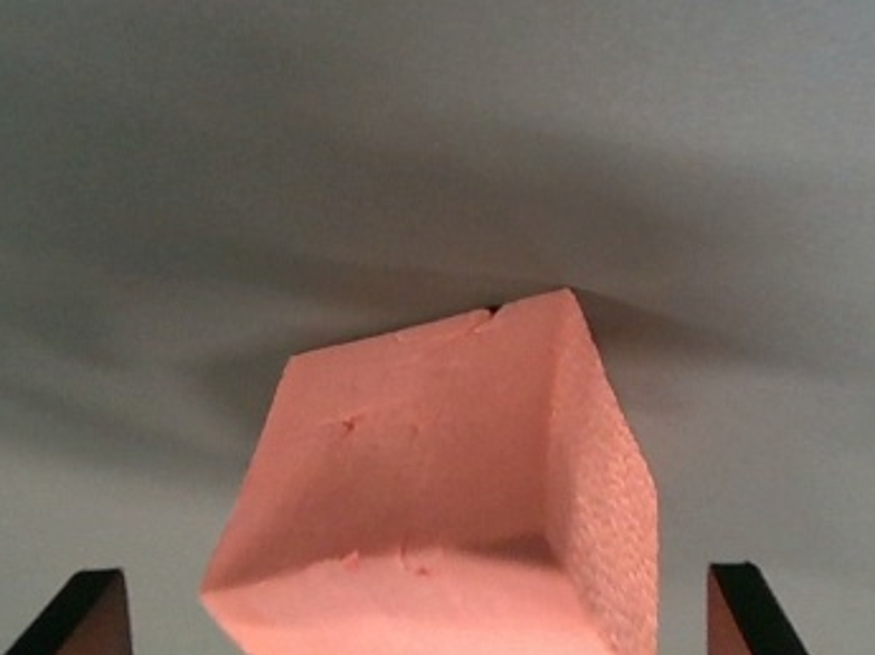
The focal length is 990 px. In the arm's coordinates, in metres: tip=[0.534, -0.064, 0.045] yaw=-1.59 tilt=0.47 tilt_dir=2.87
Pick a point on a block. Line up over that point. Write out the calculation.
Block: pixel (442, 569)
Spot straight below the gripper: (421, 585)
Offset right in the picture ≈ 0.006 m
Offset up in the picture ≈ 0.018 m
Picture right, in the arm's axes = (cos(yaw), sin(yaw)) = (cos(-1.59), sin(-1.59)) = (-0.019, -1.000)
Picture up, in the arm's axes = (-sin(yaw), cos(yaw)) = (1.000, -0.019)
Move = offset right × picture right + offset up × picture up = 0.006 × (-0.019, -1.000) + 0.018 × (1.000, -0.019) = (0.018, -0.006) m
New position = tip + move = (0.534, -0.064) + (0.018, -0.006) = (0.552, -0.070) m
Distance to move = √(0.018² + (-0.006)²) = 0.019 m
Lined up already (within 0.02 m)? 0.019 < 0.02, so yes
